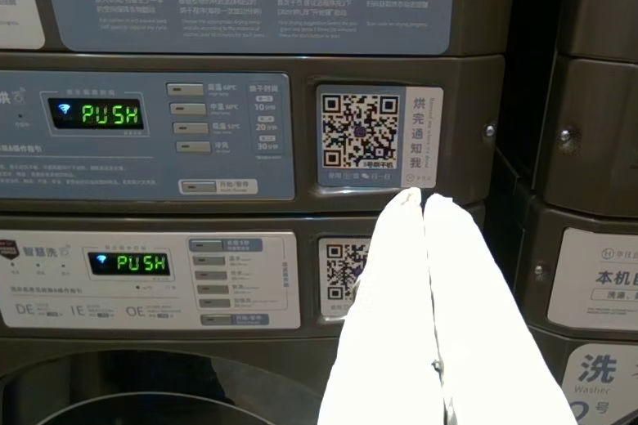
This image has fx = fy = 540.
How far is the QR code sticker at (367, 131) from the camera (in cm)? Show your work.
Actual size: about 6.3 cm
Edges: (321, 130), (399, 132)
Apparent size = sqrt((399 - 321)^2 + (132 - 130)^2) = 78 px
Depth = focal length * actual size / apparent size = 540 * 6.3 / 78 = 43.6 cm
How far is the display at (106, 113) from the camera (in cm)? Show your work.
Actual size: about 7.0 cm
Edges: (50, 113), (141, 114)
Apparent size = sqrt((141 - 50)^2 + (114 - 113)^2) = 91 px
Depth = focal length * actual size / apparent size = 540 * 7.0 / 91 = 41.5 cm
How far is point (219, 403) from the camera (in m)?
0.584
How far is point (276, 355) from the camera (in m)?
0.540
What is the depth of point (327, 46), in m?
0.401
